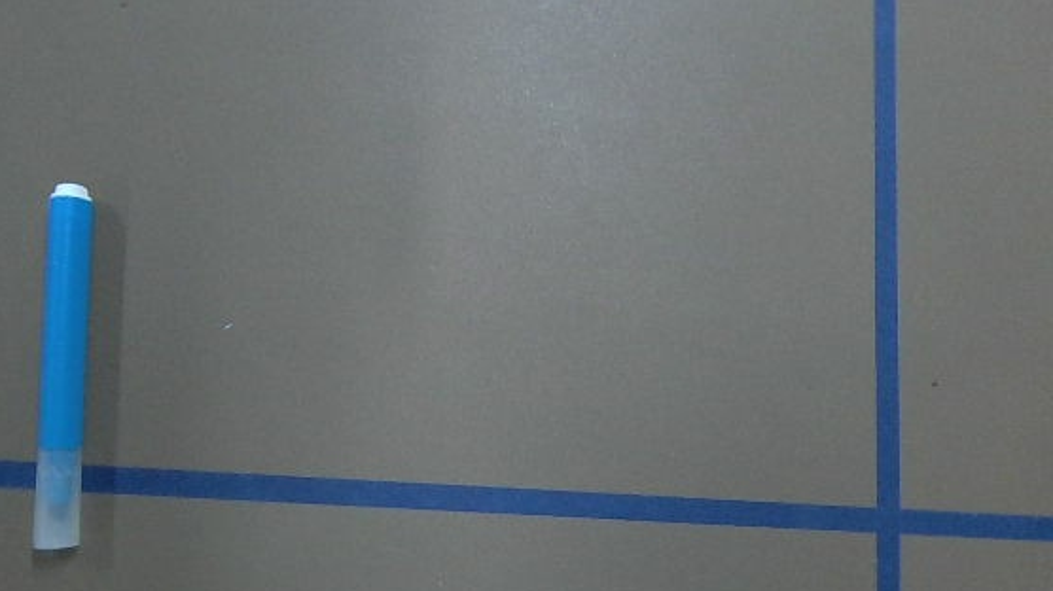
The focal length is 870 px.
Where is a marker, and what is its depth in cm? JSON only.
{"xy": [71, 218], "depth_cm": 32.3}
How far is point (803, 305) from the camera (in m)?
0.362
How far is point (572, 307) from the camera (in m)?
0.351
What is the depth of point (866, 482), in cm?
35.4
